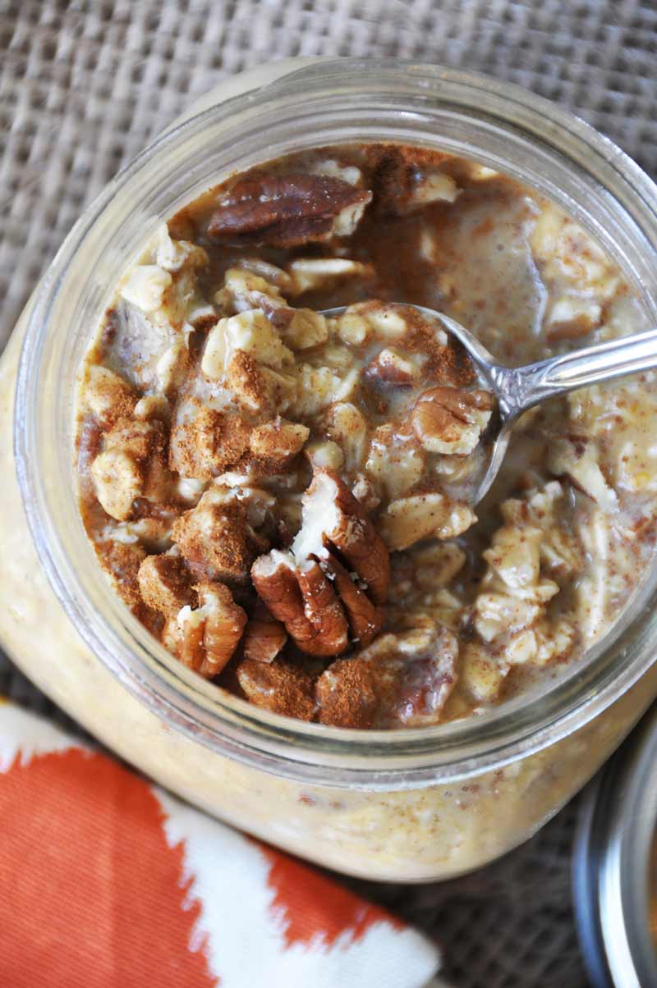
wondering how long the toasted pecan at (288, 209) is Around 0.022m, longest side.
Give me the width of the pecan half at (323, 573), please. Around 0.018m across.
